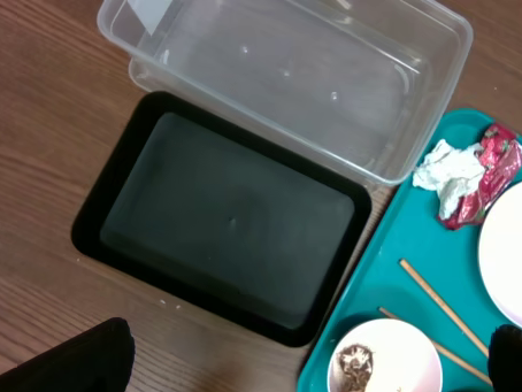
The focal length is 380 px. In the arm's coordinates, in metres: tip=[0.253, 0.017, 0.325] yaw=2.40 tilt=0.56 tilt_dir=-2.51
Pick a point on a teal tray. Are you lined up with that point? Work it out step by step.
Teal tray: at (412, 237)
Spot straight below the gripper: (274, 266)
Gap right in the picture ≈ 0.161 m
Gap up in the picture ≈ 0.035 m
Picture right, in the arm's axes = (cos(yaw), sin(yaw)) = (cos(2.40), sin(2.40)) = (-0.737, 0.675)
Picture up, in the arm's axes = (-sin(yaw), cos(yaw)) = (-0.675, -0.737)
Move = gap right × picture right + gap up × picture up = 0.161 × (-0.737, 0.675) + 0.035 × (-0.675, -0.737) = (-0.142, 0.083) m
New position = tip + move = (0.253, 0.017) + (-0.142, 0.083) = (0.111, 0.100) m
Length of the move = √((-0.142)² + 0.083²) = 0.164 m
Lined up (within 0.02 m)? 0.164 ≥ 0.02, so no
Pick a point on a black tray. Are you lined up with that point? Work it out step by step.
Black tray: at (215, 216)
Spot straight below the gripper: (274, 266)
Gap right in the picture ≈ -0.068 m
Gap up in the picture ≈ 0.055 m
Picture right, in the arm's axes = (cos(yaw), sin(yaw)) = (cos(2.40), sin(2.40)) = (-0.737, 0.675)
Picture up, in the arm's axes = (-sin(yaw), cos(yaw)) = (-0.675, -0.737)
Move = gap right × picture right + gap up × picture up = -0.068 × (-0.737, 0.675) + 0.055 × (-0.675, -0.737) = (0.013, -0.086) m
New position = tip + move = (0.253, 0.017) + (0.013, -0.086) = (0.266, -0.069) m
Length of the move = √(0.013² + (-0.086)²) = 0.087 m
Lined up (within 0.02 m)? 0.087 ≥ 0.02, so no
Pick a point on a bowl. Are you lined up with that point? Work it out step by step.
Bowl: at (407, 363)
Spot straight below the gripper: (274, 266)
Gap right in the picture ≈ 0.147 m
Gap up in the picture ≈ -0.104 m
Picture right, in the arm's axes = (cos(yaw), sin(yaw)) = (cos(2.40), sin(2.40)) = (-0.737, 0.675)
Picture up, in the arm's axes = (-sin(yaw), cos(yaw)) = (-0.675, -0.737)
Move = gap right × picture right + gap up × picture up = 0.147 × (-0.737, 0.675) + (-0.104) × (-0.675, -0.737) = (-0.038, 0.176) m
New position = tip + move = (0.253, 0.017) + (-0.038, 0.176) = (0.215, 0.193) m
Length of the move = √((-0.038)² + 0.176²) = 0.180 m
Lined up (within 0.02 m)? 0.180 ≥ 0.02, so no
